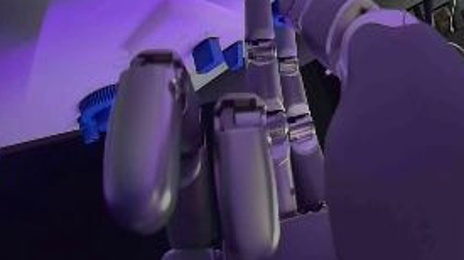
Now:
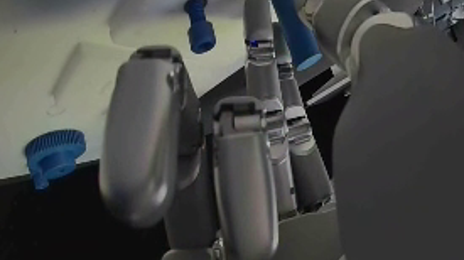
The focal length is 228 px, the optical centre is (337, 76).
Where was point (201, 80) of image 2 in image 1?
hidden
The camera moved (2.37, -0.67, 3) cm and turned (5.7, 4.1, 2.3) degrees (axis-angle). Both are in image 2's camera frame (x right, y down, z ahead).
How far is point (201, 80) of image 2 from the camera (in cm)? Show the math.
Match in image 1: hidden, so can't triangulate
Estimated depth: about 19.5 cm
